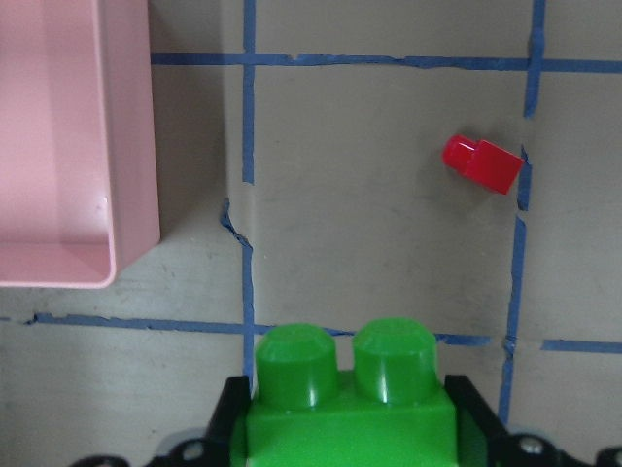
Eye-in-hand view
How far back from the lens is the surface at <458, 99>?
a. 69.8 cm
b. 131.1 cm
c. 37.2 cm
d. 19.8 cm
c. 37.2 cm

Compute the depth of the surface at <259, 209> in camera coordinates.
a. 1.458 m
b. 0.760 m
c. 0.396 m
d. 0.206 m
c. 0.396 m

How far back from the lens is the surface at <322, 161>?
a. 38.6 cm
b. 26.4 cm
a. 38.6 cm

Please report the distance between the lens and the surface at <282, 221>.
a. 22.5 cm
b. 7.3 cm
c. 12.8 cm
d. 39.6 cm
d. 39.6 cm

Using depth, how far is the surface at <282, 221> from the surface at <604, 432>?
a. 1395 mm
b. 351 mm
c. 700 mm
b. 351 mm

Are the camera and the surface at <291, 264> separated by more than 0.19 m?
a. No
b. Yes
b. Yes

